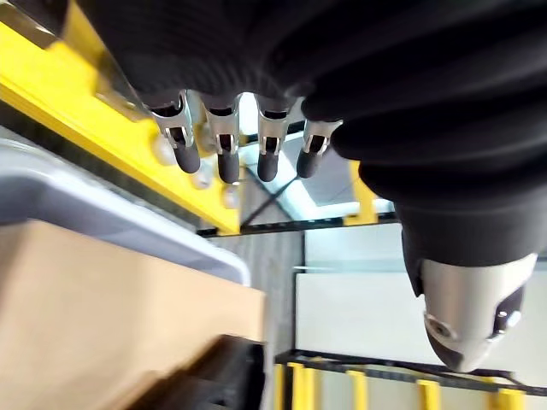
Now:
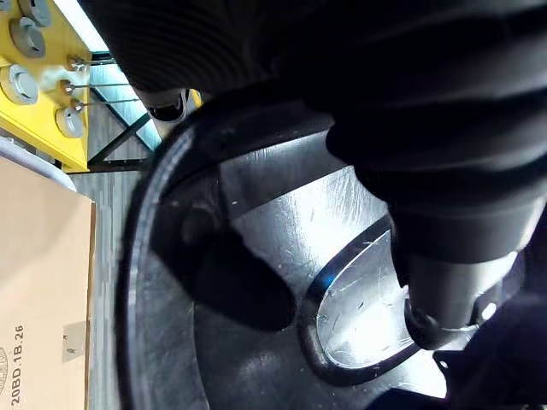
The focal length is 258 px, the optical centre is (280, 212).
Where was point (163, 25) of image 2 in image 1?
on the gripper
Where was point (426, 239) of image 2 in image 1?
on the gripper
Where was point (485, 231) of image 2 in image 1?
on the gripper
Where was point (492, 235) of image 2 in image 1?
on the gripper
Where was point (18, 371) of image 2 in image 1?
out of view
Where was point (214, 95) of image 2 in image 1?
on the gripper
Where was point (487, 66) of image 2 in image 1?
on the gripper
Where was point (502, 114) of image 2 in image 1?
on the gripper
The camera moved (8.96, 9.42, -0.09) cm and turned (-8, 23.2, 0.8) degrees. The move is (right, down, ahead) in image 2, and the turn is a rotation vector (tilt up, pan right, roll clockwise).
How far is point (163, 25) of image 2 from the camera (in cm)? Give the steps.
Match in image 1: it moves with the camera, so can't triangulate
Depth by eye ≈ 5.2 cm
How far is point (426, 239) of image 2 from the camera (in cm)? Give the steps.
Match in image 1: it moves with the camera, so can't triangulate
Depth by eye ≈ 7.4 cm
